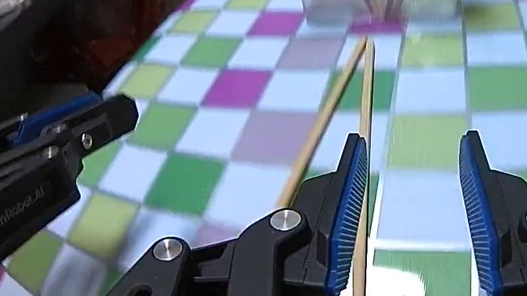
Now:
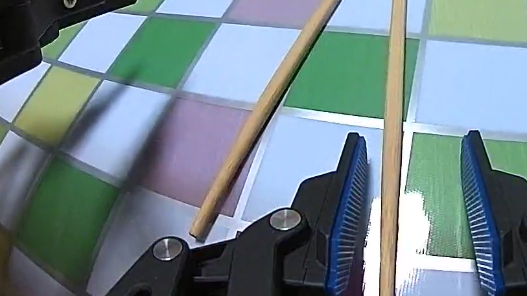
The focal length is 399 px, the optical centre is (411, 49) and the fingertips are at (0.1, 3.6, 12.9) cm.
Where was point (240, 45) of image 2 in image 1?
[245, 184]
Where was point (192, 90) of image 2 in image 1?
[214, 220]
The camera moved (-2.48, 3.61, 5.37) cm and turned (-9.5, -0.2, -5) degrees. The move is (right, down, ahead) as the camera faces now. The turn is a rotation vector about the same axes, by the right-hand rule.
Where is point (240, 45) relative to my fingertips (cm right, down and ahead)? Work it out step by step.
In image 1: (245, 184)
Lens distortion: too large to triangulate
Depth: about 17.0 cm
Right of the camera: about -7.8 cm
Down from the camera: about -0.2 cm
From the fingertips = (right, down, depth) - fingertips = (-7.8, -0.2, 17.0) - (0.1, 3.6, 12.9) = (-7.9, -3.8, 4.1) cm
Between the fingers? no
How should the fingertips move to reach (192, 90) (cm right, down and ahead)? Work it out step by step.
In image 1: (214, 220)
Lens distortion: too large to triangulate
Depth: about 15.0 cm
Right of the camera: about -9.3 cm
Down from the camera: about 1.7 cm
From the fingertips = (right, down, depth) - fingertips = (-9.3, 1.7, 15.0) - (0.1, 3.6, 12.9) = (-9.4, -1.9, 2.1) cm
Between the fingers? no
